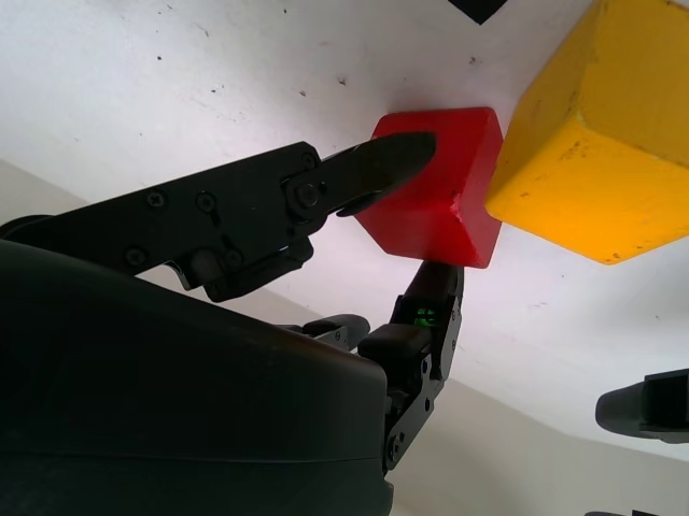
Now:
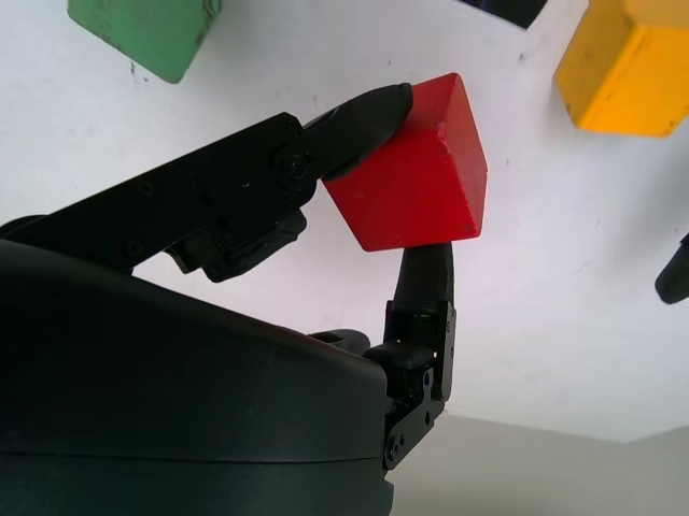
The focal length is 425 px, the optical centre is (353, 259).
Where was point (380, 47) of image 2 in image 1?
[269, 20]
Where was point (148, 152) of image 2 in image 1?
[41, 58]
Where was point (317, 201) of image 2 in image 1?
hidden
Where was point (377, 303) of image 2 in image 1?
[323, 273]
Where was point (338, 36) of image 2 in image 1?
out of view
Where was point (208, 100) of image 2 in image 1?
[80, 22]
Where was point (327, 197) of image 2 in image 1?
hidden
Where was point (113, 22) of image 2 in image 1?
out of view
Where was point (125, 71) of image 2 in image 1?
out of view
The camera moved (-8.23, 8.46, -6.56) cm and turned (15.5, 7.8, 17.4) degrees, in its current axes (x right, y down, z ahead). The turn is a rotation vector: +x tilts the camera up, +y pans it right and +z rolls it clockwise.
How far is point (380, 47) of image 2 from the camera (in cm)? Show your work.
Same point in image 1: (269, 20)
Lens distortion: small
Without the rotation = (269, 20) rotated by (-15.5, -7.8, -17.4) degrees = (170, 187)
Parallax in x = 170 - 380 = -210 px
Pixels from centre = 170 - 353 = -183 px
Depth = (focal length * move right - pixels from centre * move ahead) / parallax = (425 * (-8.23) - (-183) * (-6.56)) / (-210) = (-3497.75 - 1200.48) / (-210) = -4698.23 / (-210) = 22.4 cm
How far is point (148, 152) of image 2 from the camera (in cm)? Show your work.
Same point in image 1: (41, 58)
Lens distortion: small
Without the rotation = (41, 58) rotated by (-15.5, -7.8, -17.4) degrees = (-68, 282)
Parallax in x = -68 - 148 = -216 px
Pixels from centre = -68 - 353 = -421 px
Depth = (focal length * move right - pixels from centre * move ahead) / parallax = (425 * (-8.23) - (-421) * (-6.56)) / (-216) = (-3497.75 - 2761.76) / (-216) = -6259.51 / (-216) = 29.0 cm
